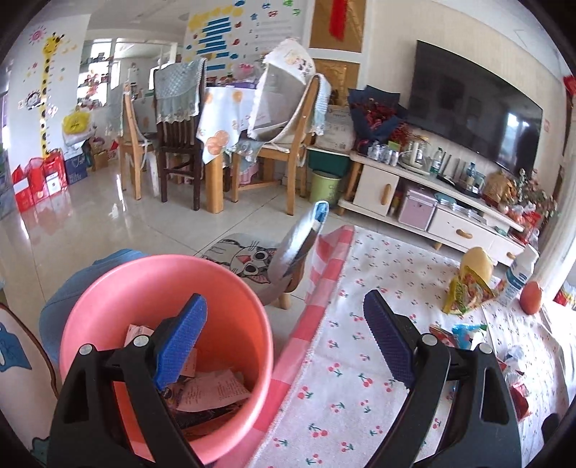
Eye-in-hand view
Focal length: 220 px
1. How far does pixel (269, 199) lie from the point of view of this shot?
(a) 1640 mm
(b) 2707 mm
a
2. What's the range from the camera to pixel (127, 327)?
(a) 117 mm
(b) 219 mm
b
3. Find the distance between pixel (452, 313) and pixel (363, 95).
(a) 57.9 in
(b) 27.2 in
a
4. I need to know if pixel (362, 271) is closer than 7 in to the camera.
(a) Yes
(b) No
b
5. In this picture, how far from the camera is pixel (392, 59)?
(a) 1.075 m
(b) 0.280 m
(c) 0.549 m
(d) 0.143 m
a
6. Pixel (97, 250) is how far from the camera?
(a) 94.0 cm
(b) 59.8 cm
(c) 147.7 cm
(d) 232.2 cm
a
